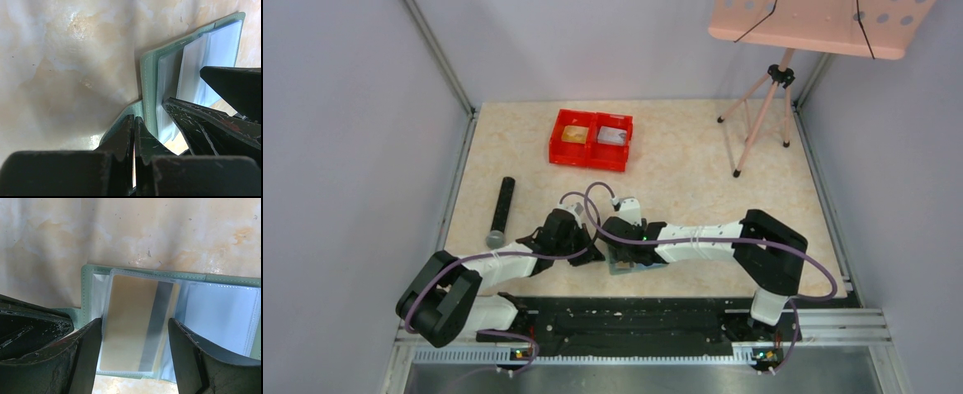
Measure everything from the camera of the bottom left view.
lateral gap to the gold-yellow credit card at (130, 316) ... left: 4 millimeters
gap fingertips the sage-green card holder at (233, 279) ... 88 millimeters
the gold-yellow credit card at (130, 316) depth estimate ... 149 millimeters
